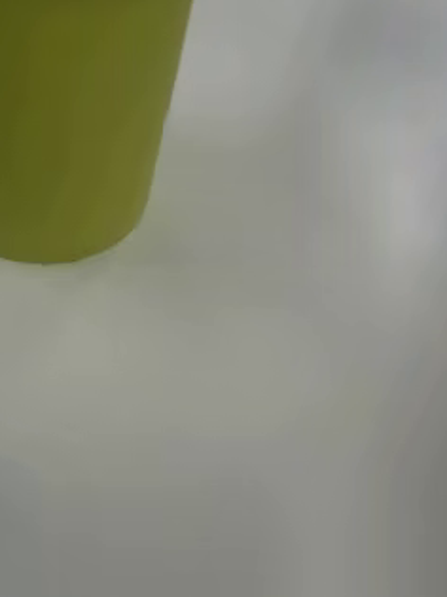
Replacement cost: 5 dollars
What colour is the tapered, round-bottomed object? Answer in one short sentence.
It is olive green.
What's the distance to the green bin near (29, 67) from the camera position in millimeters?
387 mm
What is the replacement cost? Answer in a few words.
5 dollars
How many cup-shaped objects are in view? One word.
One
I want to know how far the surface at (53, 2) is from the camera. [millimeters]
357 mm
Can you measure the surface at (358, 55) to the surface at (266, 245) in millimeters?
288 mm
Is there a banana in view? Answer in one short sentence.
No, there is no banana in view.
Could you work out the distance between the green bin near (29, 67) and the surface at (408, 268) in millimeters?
330 mm
